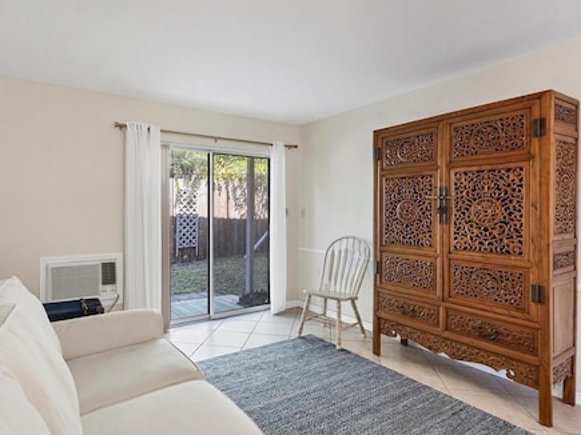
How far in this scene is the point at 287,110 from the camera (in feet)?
13.4

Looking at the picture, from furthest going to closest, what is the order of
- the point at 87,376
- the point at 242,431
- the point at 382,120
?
the point at 382,120 > the point at 87,376 > the point at 242,431

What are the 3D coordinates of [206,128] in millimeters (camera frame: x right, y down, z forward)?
(-986, -1024, 3991)

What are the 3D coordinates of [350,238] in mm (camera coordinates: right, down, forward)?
(640, 228, 4108)

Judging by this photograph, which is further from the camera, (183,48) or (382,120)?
(382,120)

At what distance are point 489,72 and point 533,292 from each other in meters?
1.77

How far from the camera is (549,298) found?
239 cm

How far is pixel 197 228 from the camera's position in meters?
4.14

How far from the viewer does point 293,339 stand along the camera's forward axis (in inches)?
144

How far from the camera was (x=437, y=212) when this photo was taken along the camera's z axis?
289 centimetres

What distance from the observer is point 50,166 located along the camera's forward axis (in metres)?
2.99

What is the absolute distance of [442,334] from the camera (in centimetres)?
284

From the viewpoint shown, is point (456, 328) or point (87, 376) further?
point (456, 328)

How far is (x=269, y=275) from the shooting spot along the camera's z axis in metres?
4.83

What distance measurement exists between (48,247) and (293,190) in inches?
117

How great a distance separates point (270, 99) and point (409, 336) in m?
2.55

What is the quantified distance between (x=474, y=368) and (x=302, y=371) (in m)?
1.42

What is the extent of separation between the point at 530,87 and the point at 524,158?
79 cm

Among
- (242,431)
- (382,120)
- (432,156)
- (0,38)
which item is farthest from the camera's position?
(382,120)

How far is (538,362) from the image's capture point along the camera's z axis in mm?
2403

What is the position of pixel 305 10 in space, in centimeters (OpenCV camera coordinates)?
(7, -119, 205)

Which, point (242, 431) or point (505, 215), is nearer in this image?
point (242, 431)

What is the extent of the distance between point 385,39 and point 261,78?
1.05 metres
